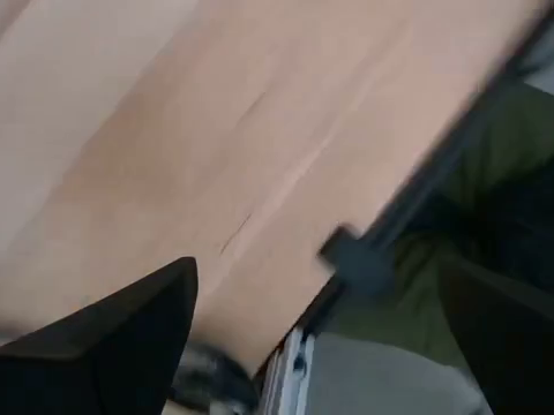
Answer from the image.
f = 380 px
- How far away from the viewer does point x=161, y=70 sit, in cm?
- 17.3 cm.
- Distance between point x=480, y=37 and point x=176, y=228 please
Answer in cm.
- 21.7 cm.
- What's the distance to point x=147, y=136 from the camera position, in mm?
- 179 mm.
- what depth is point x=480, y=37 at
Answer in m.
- 0.229 m.
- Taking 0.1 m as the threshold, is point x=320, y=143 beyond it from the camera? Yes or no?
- Yes.
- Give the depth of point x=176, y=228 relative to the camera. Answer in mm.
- 197 mm.
